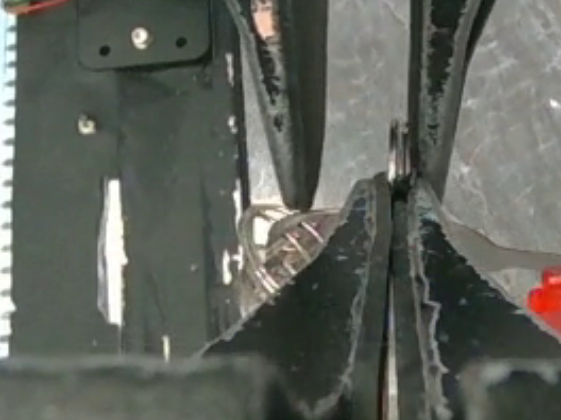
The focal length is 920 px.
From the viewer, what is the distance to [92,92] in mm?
488

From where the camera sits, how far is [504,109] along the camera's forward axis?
1.517 ft

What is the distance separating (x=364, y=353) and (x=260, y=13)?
0.233ft

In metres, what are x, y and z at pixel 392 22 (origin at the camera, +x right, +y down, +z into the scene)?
(0.060, -0.101, 0.482)

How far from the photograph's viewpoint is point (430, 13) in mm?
134

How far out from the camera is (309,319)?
0.295 feet

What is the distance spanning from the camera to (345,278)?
3.98 inches

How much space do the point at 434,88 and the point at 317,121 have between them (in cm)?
2.3

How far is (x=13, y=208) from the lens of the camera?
47.9 centimetres

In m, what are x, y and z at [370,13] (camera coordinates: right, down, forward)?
(0.049, -0.106, 0.484)

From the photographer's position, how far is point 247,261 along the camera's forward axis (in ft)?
1.517

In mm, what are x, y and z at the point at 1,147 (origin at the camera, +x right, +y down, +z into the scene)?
(-140, -34, 490)

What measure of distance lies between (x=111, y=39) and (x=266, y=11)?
0.366m

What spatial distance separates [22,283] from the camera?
0.470 m

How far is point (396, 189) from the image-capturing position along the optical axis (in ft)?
0.449
